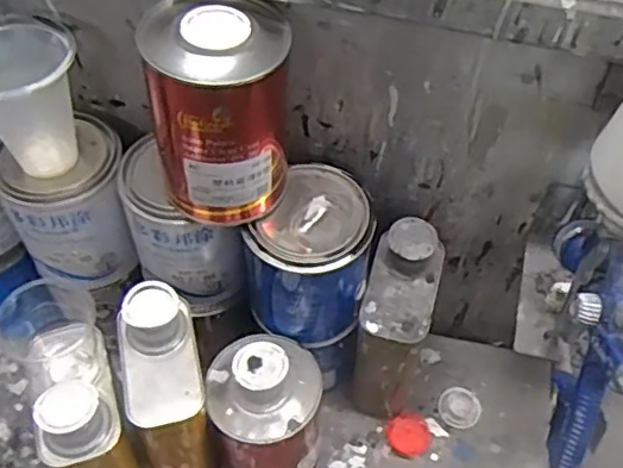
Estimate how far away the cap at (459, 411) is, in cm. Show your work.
Edges: (436, 408), (482, 408)
Physical size ≈ 4.8 cm
Size in pixels = 482 − 436 = 46 px
Focal length ≈ 690 px
Depth = focal length × physical size ÷ size in pixels = 690 × 4.8 ÷ 46 = 72.0 cm
